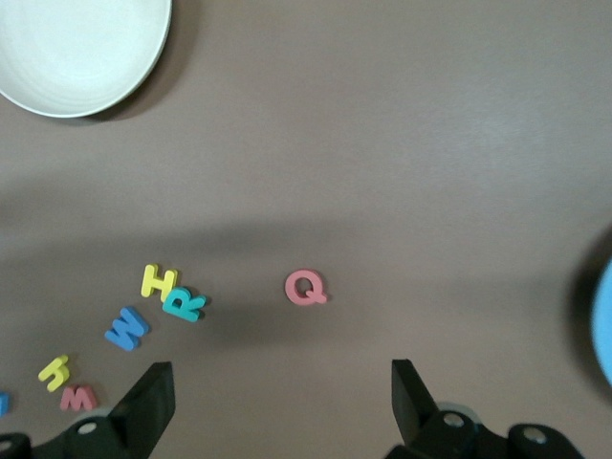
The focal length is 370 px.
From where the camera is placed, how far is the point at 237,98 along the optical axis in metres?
0.324

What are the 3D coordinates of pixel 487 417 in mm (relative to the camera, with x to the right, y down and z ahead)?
(158, 164, 323)

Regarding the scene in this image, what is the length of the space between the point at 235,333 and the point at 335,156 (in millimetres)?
187

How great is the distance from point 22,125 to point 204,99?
186 mm

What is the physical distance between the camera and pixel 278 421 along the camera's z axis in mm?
351

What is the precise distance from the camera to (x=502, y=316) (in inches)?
12.29

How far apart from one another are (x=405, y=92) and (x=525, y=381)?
26.6 cm

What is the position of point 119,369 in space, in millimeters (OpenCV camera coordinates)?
(-190, 139, 369)

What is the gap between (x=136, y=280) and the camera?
1.169 ft

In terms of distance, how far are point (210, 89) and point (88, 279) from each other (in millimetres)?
221

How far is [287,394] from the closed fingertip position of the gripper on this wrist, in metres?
0.206

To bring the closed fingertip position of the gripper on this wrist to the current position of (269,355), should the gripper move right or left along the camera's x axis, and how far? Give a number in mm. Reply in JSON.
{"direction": "left", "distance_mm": 25}

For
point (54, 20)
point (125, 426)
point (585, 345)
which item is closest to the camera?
point (125, 426)

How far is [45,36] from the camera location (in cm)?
33.8

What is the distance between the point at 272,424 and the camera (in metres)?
0.352

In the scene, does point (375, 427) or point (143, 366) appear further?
point (143, 366)

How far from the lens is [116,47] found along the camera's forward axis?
12.97 inches

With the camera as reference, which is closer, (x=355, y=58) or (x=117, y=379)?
(x=355, y=58)

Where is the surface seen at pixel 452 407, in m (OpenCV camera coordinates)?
(0.129, 0.157, 0.326)

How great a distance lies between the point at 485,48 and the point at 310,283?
0.242 m

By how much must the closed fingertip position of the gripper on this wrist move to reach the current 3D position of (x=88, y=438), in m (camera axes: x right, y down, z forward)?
(-0.048, -0.004, -0.065)

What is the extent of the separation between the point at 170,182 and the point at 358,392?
259 mm

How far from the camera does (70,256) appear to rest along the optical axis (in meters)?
0.363

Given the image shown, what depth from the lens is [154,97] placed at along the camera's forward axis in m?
0.334

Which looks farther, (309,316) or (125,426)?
(309,316)

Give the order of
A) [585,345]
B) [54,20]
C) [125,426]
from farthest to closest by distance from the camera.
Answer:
1. [54,20]
2. [585,345]
3. [125,426]

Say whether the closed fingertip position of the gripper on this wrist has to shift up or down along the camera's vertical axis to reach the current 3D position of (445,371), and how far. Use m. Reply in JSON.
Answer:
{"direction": "down", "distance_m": 0.064}
